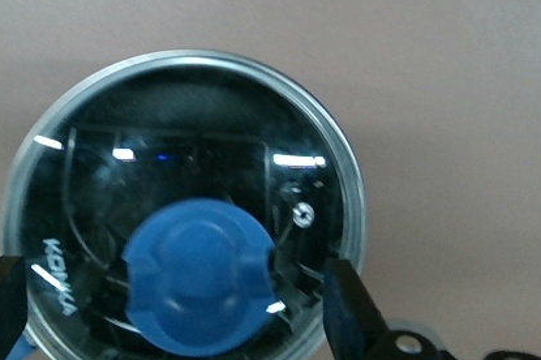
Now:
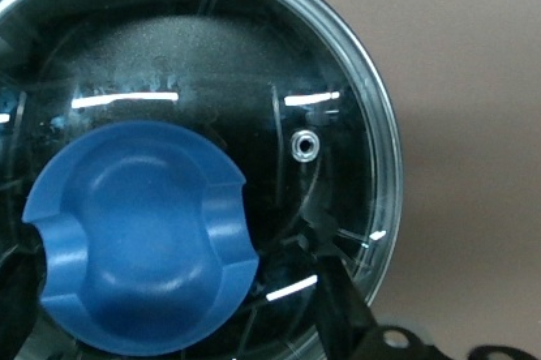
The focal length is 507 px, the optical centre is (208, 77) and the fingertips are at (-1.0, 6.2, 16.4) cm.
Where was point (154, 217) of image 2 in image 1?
[206, 263]
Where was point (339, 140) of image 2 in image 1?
[321, 202]
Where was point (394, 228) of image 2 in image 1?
[357, 263]
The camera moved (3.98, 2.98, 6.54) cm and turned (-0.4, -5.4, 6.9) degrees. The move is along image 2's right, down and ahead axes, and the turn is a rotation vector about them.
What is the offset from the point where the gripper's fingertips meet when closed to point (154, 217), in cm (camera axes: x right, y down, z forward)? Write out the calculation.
Match in image 1: (206, 263)
Lens distortion: small
With the camera's turn undone = (206, 263) rotated by (0.4, 5.4, -6.9) degrees = (276, 256)
Parallax in x = 276 - 154 = 122 px
Pixels from centre = 276 - 208 = 68 px
Depth = (focal length × move right - pixels from centre × move ahead) / parallax = (507 × 3.98 - 68 × 6.54) / 122 = (2017.86 - 444.72) / 122 = 1573.14 / 122 = 12.9 cm
Right of the camera = (x - centre x) × depth / focal length = (154 - 208) × 12.9 / 507 = -1.4 cm
Down from the camera = (y - centre y) × depth / focal length = (217 - 77) × 12.9 / 507 = 3.6 cm
From the fingertips = (right, down, depth) - fingertips = (-1.4, 3.6, 12.9) - (-1.0, 6.2, 16.4) = (-0.4, -2.6, -3.5) cm
Between the fingers? no
